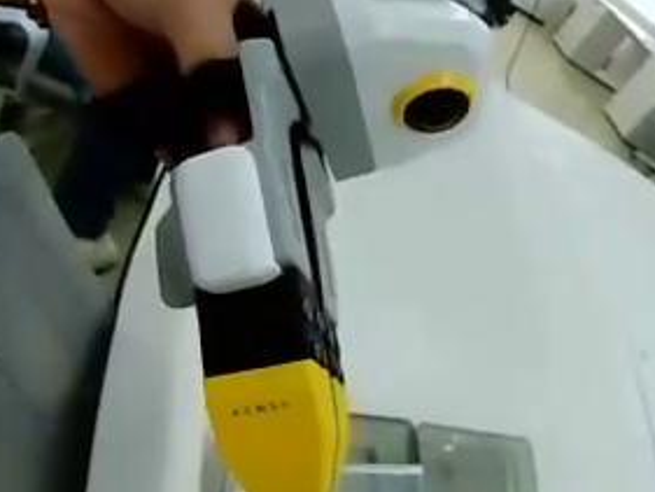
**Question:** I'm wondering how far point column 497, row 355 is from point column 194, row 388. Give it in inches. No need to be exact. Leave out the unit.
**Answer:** 11

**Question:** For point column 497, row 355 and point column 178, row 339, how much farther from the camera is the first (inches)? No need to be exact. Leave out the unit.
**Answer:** 4

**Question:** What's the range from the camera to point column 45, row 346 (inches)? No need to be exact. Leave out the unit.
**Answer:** 10

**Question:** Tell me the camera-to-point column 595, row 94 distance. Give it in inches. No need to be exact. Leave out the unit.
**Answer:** 151

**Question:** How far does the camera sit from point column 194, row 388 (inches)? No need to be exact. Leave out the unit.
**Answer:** 12

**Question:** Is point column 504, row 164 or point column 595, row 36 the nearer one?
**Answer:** point column 504, row 164

